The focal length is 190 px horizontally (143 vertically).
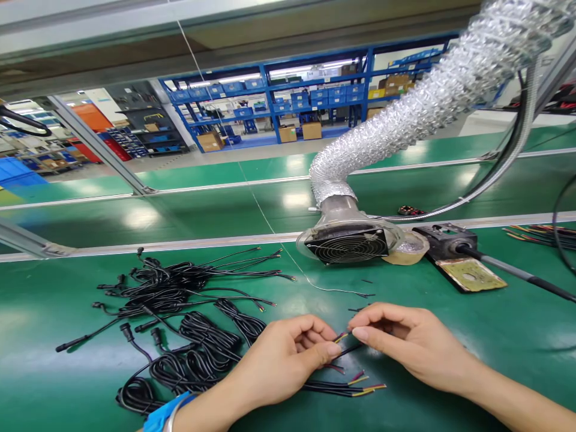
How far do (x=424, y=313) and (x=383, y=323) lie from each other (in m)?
0.066

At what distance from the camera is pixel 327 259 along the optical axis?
13.48 inches

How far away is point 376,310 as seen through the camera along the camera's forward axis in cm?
20.1

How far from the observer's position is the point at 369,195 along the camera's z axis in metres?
0.673

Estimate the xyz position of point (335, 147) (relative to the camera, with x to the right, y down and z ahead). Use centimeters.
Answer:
(8.4, -15.8, 33.3)

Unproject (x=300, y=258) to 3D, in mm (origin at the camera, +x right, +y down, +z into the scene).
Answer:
(28, 128, 421)

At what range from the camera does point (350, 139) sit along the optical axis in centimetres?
30.8

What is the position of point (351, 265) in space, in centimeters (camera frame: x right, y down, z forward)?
(12.9, 13.3, 37.6)

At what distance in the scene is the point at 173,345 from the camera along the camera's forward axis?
11.90 inches

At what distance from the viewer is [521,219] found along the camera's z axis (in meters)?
0.427

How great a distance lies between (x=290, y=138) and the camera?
4253 millimetres

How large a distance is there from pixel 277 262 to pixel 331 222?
199 mm

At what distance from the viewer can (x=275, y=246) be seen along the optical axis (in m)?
0.464

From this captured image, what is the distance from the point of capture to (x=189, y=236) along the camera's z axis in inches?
36.59
